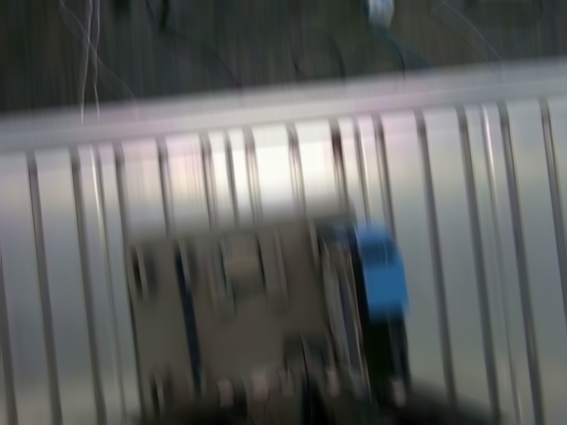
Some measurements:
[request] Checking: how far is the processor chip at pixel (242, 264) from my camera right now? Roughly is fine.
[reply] 13 in
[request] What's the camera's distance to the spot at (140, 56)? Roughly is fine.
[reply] 47 in
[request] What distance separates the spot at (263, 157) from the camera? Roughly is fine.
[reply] 13 in
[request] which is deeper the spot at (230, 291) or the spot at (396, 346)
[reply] the spot at (230, 291)
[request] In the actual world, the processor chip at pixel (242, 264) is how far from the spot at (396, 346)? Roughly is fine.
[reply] 6 in
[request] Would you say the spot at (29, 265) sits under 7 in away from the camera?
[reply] no
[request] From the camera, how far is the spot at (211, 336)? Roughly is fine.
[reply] 13 in
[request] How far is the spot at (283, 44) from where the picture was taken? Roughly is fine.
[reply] 47 in
